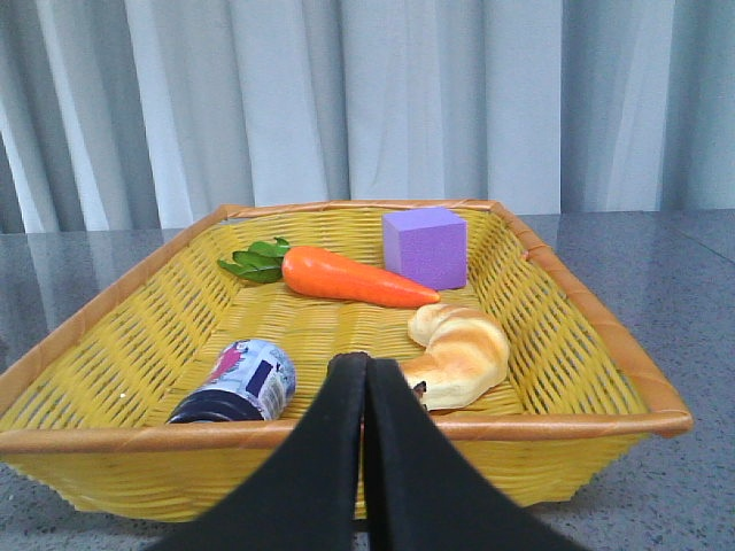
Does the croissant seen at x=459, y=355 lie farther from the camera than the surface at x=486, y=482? yes
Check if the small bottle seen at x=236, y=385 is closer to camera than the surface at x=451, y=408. yes
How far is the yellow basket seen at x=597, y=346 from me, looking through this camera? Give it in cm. 27.8 centimetres
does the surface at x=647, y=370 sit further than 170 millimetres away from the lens yes
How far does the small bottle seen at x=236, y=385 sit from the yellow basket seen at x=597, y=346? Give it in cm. 17.6 centimetres
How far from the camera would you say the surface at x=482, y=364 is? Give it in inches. 12.7 inches
